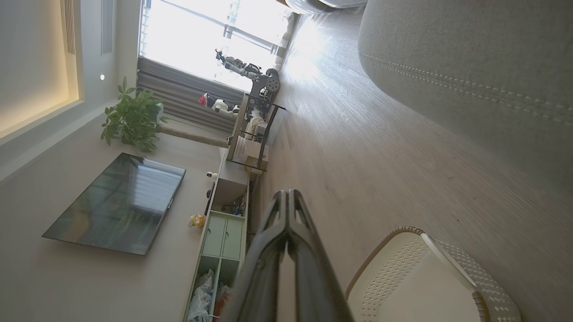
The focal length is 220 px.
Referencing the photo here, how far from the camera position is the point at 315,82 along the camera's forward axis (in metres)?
1.67

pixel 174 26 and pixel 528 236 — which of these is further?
pixel 174 26

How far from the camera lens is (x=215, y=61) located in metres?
3.61

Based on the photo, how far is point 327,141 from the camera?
1202mm

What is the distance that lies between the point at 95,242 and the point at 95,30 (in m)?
2.83

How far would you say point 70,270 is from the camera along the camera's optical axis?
1.57m

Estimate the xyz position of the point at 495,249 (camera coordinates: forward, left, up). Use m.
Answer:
(0.391, -0.380, -0.160)

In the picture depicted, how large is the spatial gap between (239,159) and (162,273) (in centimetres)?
124.5

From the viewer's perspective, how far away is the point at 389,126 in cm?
76.0

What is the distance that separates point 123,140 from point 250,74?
1.92 meters

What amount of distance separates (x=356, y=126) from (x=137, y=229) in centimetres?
203.3

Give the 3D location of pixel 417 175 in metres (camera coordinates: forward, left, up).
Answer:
(0.597, -0.356, -0.039)

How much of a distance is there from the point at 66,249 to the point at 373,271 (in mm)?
2281

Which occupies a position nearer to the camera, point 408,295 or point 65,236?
point 408,295

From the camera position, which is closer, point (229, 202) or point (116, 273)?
point (116, 273)

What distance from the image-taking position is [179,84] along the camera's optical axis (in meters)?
3.60

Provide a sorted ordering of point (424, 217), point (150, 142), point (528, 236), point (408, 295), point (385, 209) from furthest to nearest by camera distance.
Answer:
point (150, 142), point (385, 209), point (424, 217), point (408, 295), point (528, 236)

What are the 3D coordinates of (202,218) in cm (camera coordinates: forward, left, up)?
(220.0, 82.5, -56.5)

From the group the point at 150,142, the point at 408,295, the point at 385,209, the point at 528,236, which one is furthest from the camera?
the point at 150,142

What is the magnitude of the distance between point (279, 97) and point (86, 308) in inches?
105.77

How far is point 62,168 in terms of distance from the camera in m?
2.28

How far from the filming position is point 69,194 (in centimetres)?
206.6

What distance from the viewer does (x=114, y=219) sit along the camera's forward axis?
194.7 cm
